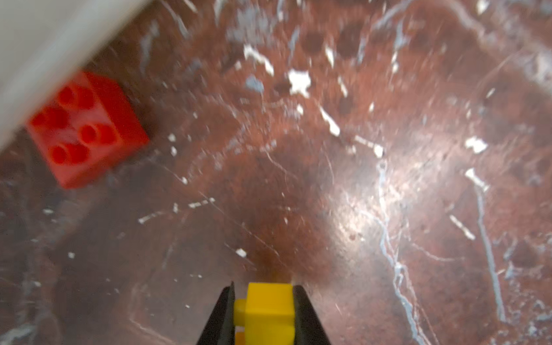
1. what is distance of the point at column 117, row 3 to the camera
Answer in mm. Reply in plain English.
Somewhere near 70 millimetres.
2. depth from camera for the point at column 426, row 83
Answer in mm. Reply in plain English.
99 millimetres or so.
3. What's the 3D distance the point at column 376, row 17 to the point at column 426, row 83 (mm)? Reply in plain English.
They're about 34 millimetres apart.
